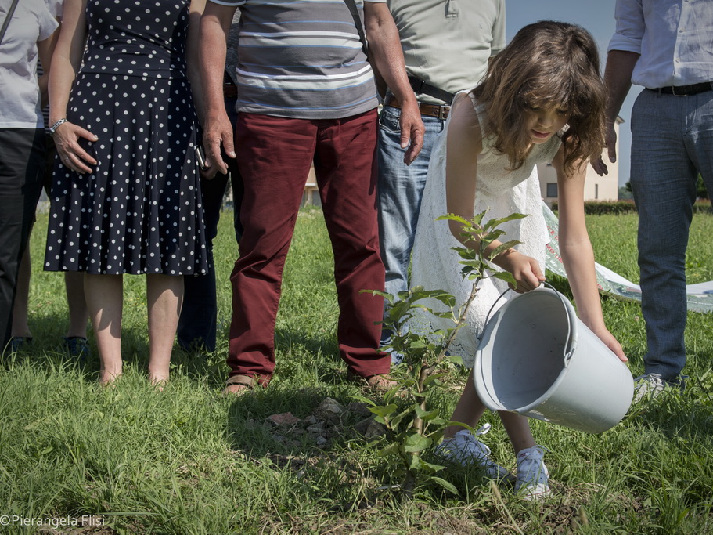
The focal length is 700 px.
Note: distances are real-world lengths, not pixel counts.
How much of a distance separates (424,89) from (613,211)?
2220 centimetres

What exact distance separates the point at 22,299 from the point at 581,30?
9.64 ft

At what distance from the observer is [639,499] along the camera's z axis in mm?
2074

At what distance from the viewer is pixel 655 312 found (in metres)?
3.08

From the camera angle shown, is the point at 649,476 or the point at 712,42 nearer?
the point at 649,476

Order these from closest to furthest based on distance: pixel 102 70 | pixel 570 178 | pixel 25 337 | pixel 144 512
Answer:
pixel 144 512
pixel 570 178
pixel 102 70
pixel 25 337

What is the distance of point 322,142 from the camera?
2.86m

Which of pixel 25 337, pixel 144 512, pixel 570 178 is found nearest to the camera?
pixel 144 512

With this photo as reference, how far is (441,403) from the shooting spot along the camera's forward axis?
8.51 ft

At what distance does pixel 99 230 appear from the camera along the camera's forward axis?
2.74m

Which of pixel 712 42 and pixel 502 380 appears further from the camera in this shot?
pixel 712 42

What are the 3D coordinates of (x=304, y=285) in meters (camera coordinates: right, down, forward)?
(-0.39, 0.14, 5.32)

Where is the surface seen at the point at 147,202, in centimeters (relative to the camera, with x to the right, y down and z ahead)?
(-84, -26, 283)

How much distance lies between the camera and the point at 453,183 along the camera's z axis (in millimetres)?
2310

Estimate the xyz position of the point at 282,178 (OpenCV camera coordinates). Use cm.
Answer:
(-30, -36, 280)

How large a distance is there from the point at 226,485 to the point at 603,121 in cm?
162

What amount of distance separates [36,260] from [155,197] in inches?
199

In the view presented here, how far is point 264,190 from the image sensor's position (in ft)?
9.13

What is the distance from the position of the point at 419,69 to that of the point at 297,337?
1.53 m

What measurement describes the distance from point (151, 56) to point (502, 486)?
2.12m

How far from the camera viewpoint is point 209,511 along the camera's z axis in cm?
188

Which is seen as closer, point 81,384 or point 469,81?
point 81,384

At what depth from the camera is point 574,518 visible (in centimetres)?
192
